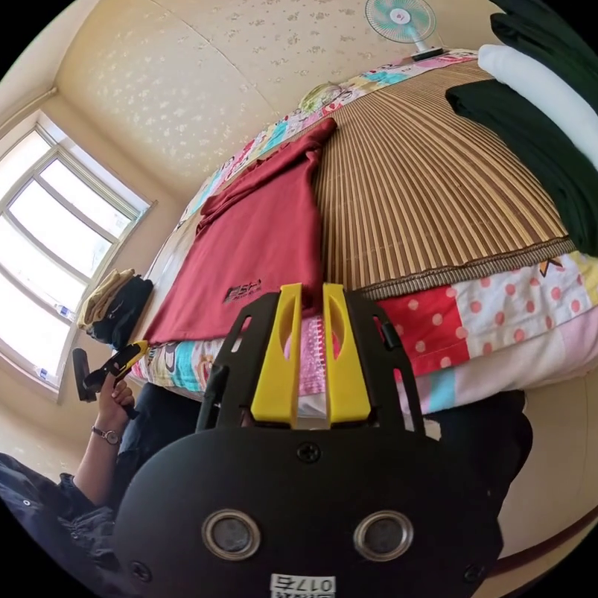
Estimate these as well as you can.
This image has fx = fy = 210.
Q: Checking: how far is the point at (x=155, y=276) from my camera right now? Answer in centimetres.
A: It's roughly 104.4 centimeters from the lens.
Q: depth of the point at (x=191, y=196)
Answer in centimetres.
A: That's 208.0 centimeters.
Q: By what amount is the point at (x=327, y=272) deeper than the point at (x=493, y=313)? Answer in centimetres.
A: About 11.7 centimeters.
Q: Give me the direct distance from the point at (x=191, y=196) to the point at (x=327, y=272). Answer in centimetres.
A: Straight line: 254.7 centimeters.
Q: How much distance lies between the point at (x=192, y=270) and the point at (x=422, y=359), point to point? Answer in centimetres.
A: I'd say 56.1 centimeters.
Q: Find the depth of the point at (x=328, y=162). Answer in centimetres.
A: About 40.0 centimeters.
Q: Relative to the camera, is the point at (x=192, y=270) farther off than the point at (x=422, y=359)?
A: yes
